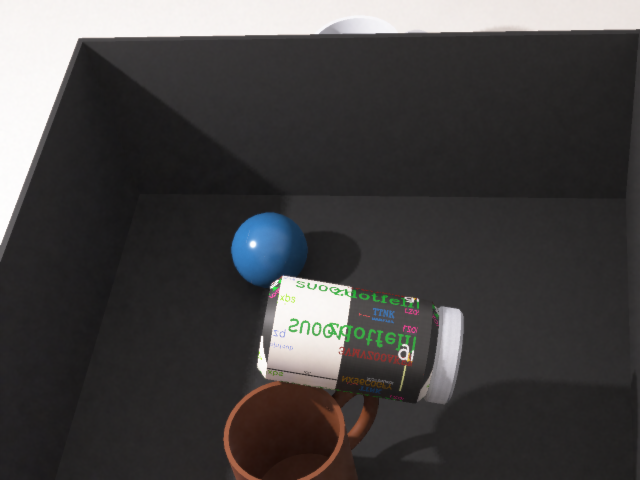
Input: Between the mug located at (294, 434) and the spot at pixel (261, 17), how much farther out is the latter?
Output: approx. 329 mm
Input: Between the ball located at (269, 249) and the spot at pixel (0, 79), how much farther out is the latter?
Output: approx. 245 mm
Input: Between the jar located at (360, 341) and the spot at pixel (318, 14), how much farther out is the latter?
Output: approx. 409 mm
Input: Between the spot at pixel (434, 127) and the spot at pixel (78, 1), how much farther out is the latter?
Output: approx. 287 mm
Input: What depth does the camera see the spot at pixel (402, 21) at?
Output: approx. 1114 mm
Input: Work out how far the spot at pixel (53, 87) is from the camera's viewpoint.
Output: approx. 1122 mm
